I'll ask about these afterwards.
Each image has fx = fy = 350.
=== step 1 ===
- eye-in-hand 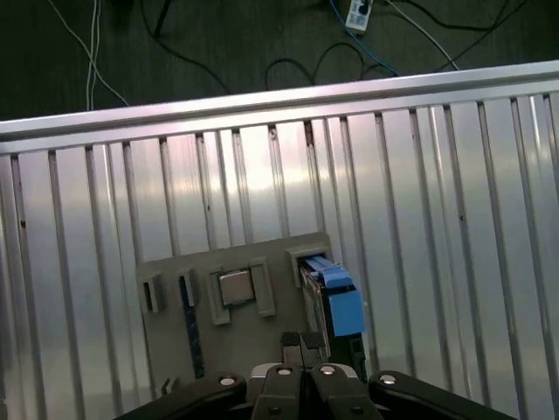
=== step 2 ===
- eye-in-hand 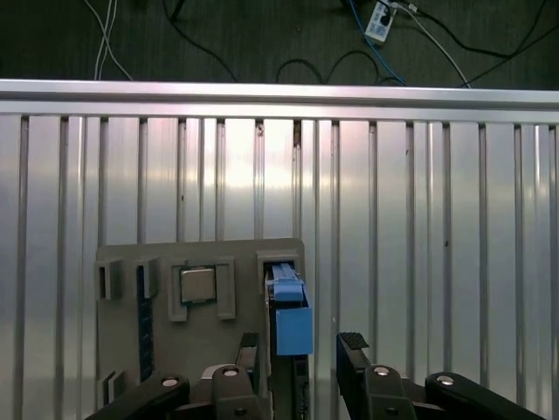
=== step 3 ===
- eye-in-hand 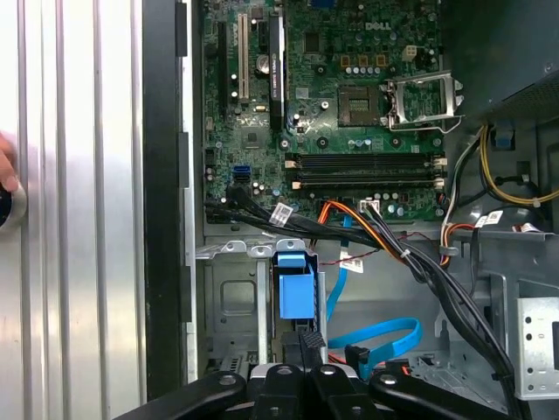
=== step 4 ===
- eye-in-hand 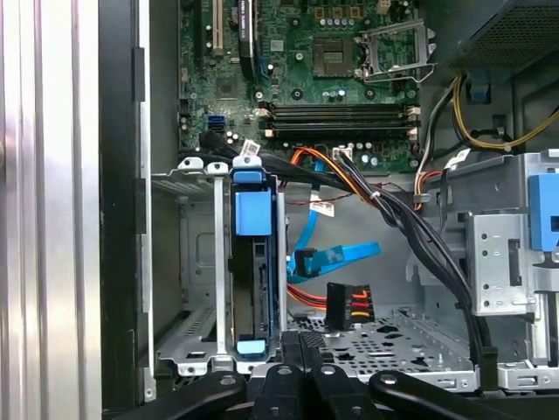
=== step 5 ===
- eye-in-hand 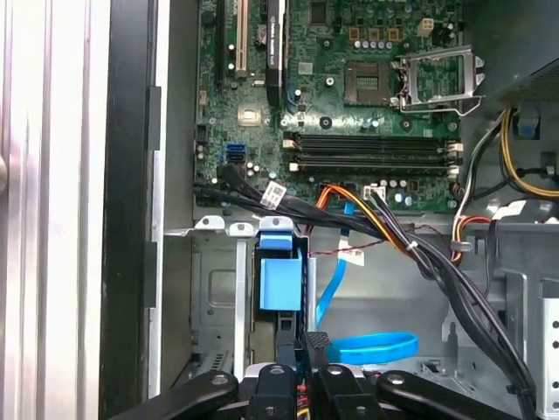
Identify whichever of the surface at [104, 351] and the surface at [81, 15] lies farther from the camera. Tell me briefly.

I'd go with the surface at [81, 15].

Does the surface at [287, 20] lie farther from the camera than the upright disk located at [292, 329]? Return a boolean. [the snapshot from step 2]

True

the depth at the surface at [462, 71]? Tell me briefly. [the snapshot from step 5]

Roughly 30.6 centimeters from the viewpoint.

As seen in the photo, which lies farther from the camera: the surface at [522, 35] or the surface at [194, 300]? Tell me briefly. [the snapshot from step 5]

The surface at [194, 300] is deeper.

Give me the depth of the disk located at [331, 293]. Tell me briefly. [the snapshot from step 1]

I'd say 21.9 centimeters.

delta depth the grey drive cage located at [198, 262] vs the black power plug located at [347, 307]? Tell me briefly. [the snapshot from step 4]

by 17.7 centimeters

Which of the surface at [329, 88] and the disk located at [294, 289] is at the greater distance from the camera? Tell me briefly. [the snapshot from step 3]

The more distant is the surface at [329, 88].

